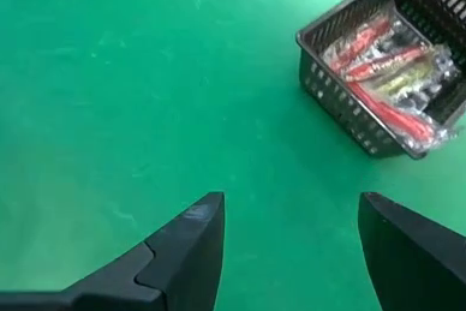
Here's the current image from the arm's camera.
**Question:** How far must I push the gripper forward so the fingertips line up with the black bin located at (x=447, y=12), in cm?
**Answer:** About 24 cm, forward only.

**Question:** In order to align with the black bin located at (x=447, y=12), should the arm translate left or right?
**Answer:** Right, that's it.

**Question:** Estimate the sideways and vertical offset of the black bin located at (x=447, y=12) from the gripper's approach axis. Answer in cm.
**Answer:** Move 14 cm right and 5 cm up.

